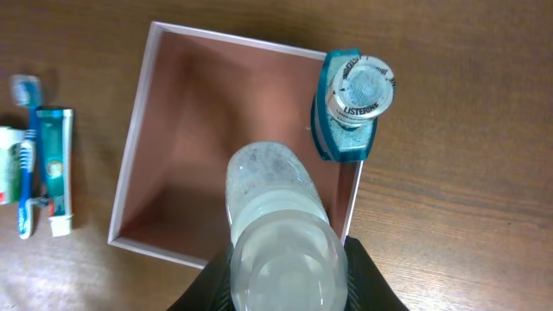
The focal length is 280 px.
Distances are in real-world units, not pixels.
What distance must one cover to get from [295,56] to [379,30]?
5.51 inches

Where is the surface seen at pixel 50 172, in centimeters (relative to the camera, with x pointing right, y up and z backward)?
(-25.6, -2.0, -31.8)

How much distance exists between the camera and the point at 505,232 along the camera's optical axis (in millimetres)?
302

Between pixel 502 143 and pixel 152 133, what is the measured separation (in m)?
0.367

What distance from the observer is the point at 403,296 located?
1.013ft

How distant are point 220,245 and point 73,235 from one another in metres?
0.192

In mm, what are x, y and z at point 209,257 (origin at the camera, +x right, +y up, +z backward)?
(-58, -93, -251)

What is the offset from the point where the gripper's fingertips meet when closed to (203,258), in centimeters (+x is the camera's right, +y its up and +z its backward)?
(-6.2, -5.7, -15.1)

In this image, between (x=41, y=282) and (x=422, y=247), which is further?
(x=41, y=282)

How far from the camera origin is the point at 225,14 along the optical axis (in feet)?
1.067

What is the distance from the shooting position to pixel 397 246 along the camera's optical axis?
31.0cm

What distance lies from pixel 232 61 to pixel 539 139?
341 millimetres

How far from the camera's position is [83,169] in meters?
0.335

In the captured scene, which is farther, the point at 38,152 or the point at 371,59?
the point at 38,152

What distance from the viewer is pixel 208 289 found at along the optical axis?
0.208ft

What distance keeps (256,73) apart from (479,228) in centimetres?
30.1

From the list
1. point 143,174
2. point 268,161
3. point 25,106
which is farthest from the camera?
point 25,106

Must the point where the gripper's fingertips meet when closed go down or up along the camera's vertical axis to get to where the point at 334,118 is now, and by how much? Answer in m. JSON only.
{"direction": "up", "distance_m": 0.057}

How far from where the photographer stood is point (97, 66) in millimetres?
336

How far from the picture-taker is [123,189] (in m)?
0.239

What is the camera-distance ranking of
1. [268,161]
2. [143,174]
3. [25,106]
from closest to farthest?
[268,161] → [143,174] → [25,106]

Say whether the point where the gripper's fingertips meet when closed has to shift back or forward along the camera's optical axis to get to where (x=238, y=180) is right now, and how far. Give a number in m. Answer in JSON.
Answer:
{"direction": "forward", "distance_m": 0.041}

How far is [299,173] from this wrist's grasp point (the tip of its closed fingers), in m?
0.049

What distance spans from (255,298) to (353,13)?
326mm

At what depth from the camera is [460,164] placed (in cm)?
30.6

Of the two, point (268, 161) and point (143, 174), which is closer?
point (268, 161)

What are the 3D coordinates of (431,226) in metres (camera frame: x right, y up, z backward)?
(0.174, -0.080, -0.307)
